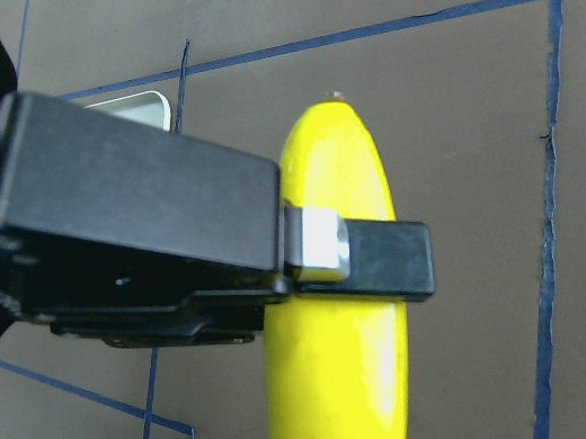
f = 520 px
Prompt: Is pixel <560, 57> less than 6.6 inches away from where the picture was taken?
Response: no

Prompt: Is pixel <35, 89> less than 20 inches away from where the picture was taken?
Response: no

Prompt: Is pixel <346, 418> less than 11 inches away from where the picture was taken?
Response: yes

